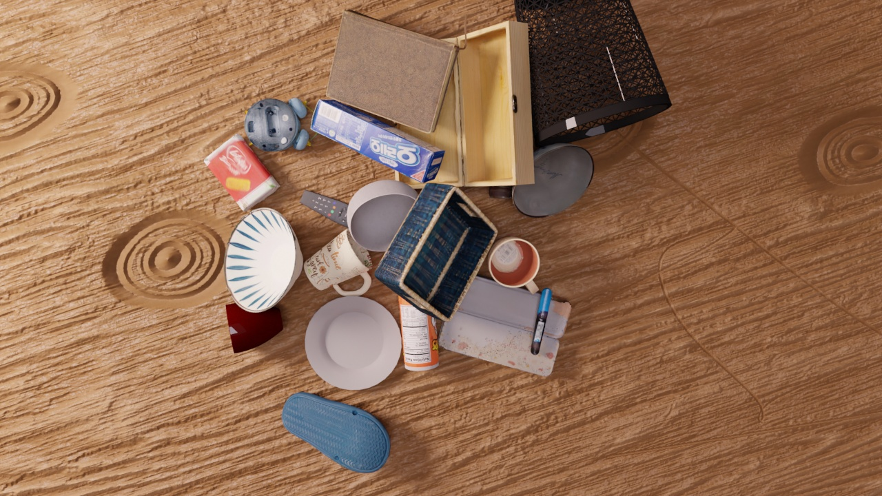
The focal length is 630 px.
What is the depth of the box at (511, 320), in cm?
114.1
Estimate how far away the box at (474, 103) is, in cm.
104.7
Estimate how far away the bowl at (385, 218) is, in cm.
108.1
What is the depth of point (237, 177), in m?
1.080
